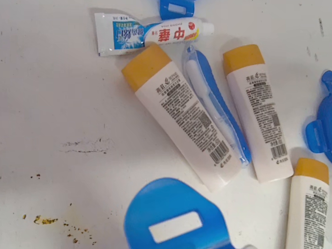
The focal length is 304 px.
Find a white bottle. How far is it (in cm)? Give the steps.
Position in the image: (306, 222)
Edges: (287, 223), (326, 226)
Size in the image = sqrt((326 - 287)**2 + (226 - 223)**2) = 39 px
Real size ~ 3.6 cm
Depth = focal length * real size / size in the image = 304 * 3.6 / 39 = 28.1 cm
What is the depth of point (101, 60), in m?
0.243
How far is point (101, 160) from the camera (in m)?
0.232
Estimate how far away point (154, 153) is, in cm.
25.2
